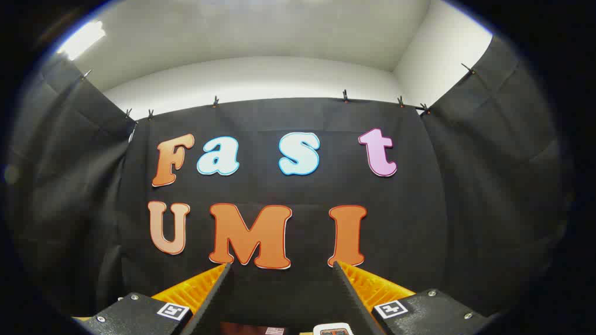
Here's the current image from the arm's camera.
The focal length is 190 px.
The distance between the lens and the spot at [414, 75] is 181.0 cm.
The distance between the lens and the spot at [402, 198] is 75.2 cm.
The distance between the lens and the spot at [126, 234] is 64.3 cm.
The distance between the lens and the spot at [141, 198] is 73.8 cm.
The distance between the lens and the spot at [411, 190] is 76.8 cm.
